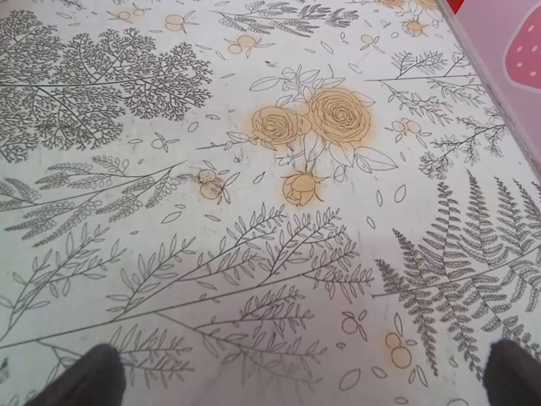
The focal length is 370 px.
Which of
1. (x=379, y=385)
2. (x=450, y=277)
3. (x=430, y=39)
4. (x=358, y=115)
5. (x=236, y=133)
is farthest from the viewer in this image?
(x=430, y=39)

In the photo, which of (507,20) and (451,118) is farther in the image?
(507,20)

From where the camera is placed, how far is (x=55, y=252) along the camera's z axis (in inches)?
6.59

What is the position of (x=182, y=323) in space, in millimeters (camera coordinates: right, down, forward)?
(-34, 44, 162)

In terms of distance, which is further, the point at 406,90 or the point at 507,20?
the point at 507,20

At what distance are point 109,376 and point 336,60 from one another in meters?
0.215

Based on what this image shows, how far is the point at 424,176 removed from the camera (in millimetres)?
215

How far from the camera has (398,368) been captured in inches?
6.47

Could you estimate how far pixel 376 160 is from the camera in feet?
0.704

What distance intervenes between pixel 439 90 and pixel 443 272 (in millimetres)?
130

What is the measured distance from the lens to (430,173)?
0.217m

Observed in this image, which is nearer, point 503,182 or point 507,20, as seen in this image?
point 503,182

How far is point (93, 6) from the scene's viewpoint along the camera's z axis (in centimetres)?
23.5

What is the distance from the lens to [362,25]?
0.898ft

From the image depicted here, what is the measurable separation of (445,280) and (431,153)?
2.99 inches

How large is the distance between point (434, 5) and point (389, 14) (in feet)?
0.179

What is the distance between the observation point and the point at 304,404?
0.154 m

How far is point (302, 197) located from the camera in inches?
7.71

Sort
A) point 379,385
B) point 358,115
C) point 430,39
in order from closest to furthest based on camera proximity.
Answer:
1. point 379,385
2. point 358,115
3. point 430,39

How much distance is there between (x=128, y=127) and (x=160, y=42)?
0.212ft

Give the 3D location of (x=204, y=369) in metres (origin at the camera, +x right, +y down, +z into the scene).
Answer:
(-0.024, 0.059, 0.155)

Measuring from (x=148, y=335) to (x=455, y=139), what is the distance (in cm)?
20.4

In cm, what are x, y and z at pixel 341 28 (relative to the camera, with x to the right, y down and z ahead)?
(5.4, -12.3, 26.7)
